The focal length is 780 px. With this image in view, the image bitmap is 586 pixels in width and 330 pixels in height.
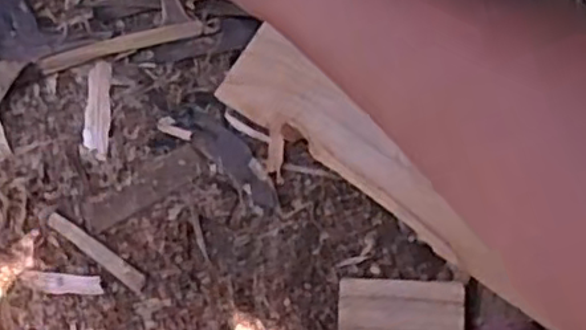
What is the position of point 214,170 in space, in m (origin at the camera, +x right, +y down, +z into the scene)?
(-0.058, 0.004, 0.568)

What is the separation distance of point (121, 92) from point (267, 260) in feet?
0.555

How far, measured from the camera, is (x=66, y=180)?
55.6cm

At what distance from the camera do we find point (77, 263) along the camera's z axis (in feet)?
1.781

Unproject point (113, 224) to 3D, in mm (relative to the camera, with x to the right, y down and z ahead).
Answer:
(-130, 43, 553)

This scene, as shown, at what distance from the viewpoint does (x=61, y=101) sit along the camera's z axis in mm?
594

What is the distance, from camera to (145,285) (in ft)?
1.795

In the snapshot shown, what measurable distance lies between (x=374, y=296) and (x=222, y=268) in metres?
0.112

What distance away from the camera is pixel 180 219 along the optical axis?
0.557 metres

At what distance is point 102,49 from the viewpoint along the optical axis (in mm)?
580

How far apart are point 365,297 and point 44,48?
0.301 m

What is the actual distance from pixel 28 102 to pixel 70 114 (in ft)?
0.117

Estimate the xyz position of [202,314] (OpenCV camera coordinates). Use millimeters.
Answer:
(-66, 108, 557)

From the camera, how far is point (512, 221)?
0.227m

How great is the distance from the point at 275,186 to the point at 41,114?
0.629 feet

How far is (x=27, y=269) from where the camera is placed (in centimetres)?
53.5

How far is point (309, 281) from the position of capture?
1.865ft

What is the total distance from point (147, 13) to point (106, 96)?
0.239 ft
